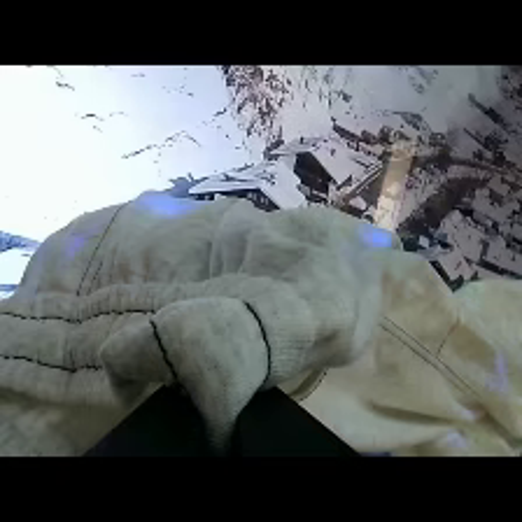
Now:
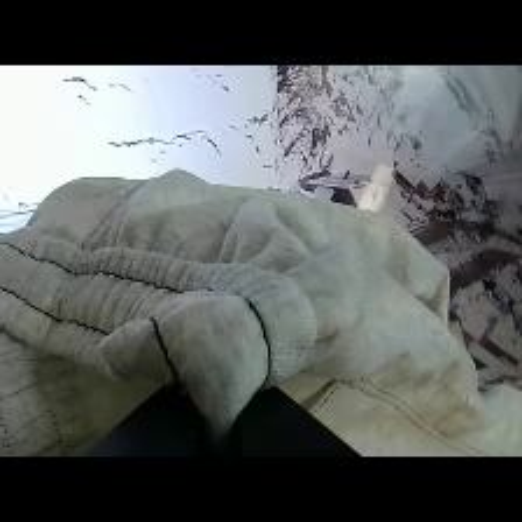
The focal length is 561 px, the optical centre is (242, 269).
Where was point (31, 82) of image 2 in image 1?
out of view
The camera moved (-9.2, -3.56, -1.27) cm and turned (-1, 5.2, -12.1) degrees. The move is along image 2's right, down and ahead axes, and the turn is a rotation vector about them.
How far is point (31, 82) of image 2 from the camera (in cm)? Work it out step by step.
Match in image 1: out of view, so can't triangulate
Depth ≈ 30.1 cm
